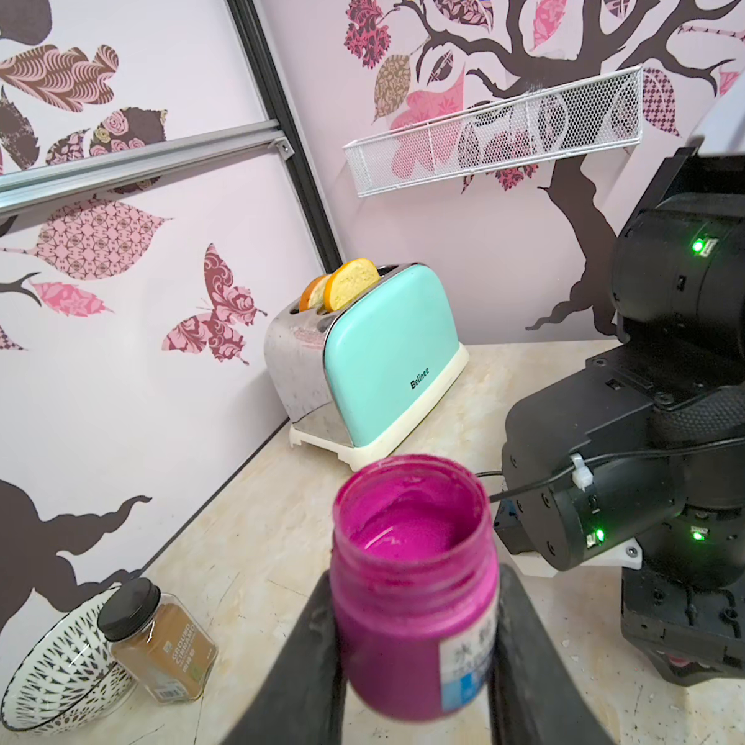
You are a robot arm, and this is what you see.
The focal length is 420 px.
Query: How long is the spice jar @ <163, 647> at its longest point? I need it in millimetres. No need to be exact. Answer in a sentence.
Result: Based on the photo, the length of the spice jar @ <163, 647> is estimated at 112 millimetres.
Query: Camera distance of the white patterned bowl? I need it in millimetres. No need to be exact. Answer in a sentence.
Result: The white patterned bowl has a depth from the camera of 388 millimetres.
